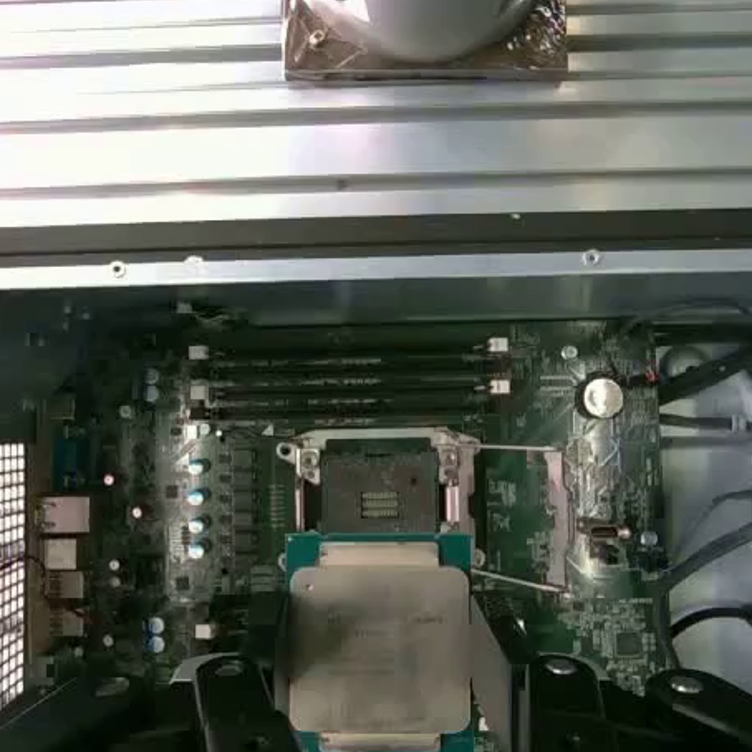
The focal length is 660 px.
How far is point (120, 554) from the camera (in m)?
0.33
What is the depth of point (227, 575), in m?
0.33
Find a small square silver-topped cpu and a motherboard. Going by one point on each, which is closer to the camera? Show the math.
Small square silver-topped cpu: at (380, 633), depth: about 15.7 cm
Motherboard: at (214, 441), depth: about 33.6 cm
Compare the depths: 15.7 < 33.6
Answer: small square silver-topped cpu
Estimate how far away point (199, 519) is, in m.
0.33
